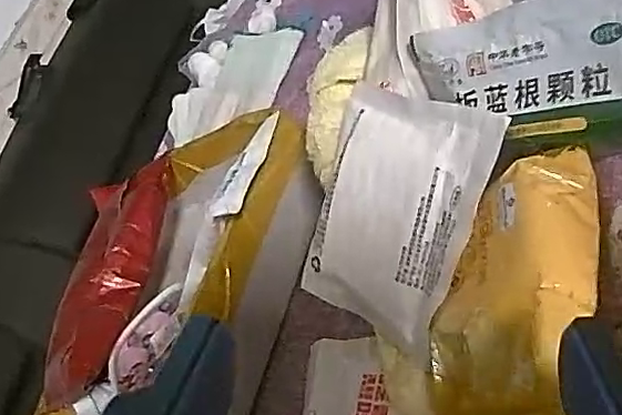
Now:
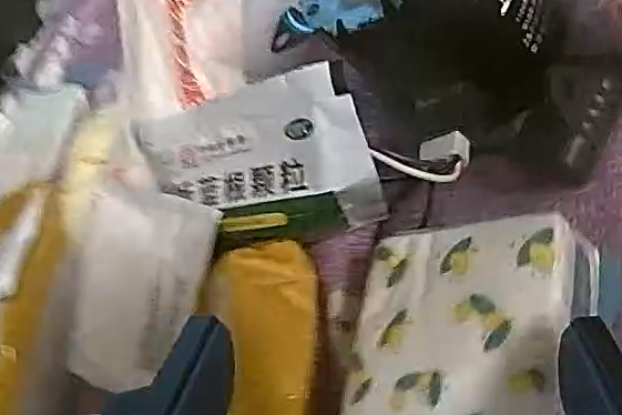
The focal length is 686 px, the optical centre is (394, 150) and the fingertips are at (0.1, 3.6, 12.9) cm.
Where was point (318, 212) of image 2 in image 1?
[618, 119]
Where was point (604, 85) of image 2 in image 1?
out of view
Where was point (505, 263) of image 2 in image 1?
out of view
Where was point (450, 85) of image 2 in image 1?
out of view
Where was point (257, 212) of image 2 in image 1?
[553, 117]
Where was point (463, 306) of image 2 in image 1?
out of view
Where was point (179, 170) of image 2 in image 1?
[463, 78]
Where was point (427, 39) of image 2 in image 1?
out of view
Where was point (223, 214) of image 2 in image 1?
[512, 121]
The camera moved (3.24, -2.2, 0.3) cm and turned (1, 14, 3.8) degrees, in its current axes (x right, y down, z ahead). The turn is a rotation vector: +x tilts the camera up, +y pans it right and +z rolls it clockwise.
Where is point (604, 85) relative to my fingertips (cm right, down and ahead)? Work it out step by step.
Match in image 1: out of view, so can't triangulate
Depth by eye: about 15.8 cm
Right of the camera: about 5.0 cm
Down from the camera: about -1.5 cm
From the fingertips = (right, down, depth) - fingertips = (5.0, -1.5, 15.8) - (0.1, 3.6, 12.9) = (4.9, -5.1, 2.9) cm
Between the fingers? no
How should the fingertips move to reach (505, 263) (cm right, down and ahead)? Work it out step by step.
Match in image 1: out of view, so can't triangulate
Depth by eye: about 13.7 cm
Right of the camera = (x - centre x) * depth / focal length = (505 - 394) * 13.7 / 686 = 2.2 cm
Down from the camera = (y - centre y) * depth / focal length = (263 - 150) * 13.7 / 686 = 2.3 cm
From the fingertips = (right, down, depth) - fingertips = (2.2, 2.3, 13.7) - (0.1, 3.6, 12.9) = (2.1, -1.3, 0.8) cm
Between the fingers? maybe
